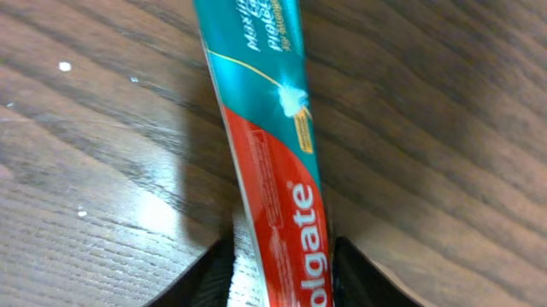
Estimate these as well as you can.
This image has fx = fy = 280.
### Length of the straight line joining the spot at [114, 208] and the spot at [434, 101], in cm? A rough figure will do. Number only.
11

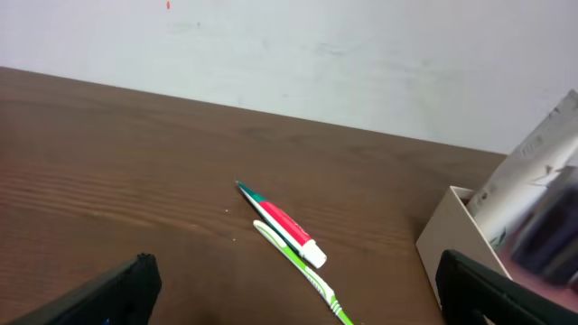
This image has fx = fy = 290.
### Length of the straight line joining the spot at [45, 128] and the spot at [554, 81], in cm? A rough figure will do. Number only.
91

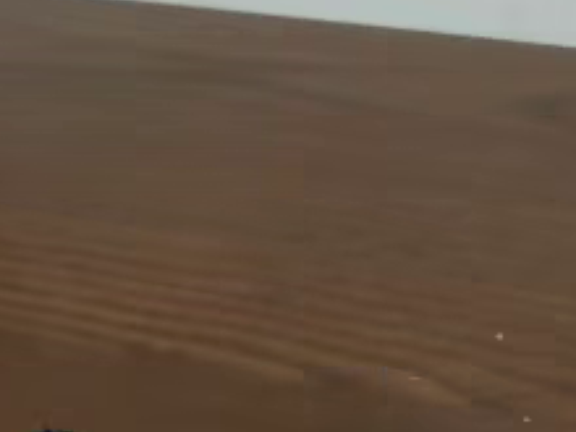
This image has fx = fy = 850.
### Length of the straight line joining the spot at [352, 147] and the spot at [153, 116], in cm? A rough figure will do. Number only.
12

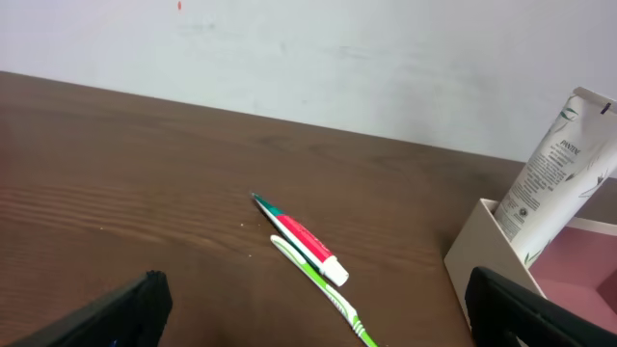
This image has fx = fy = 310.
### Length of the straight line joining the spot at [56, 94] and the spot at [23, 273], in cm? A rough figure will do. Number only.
40

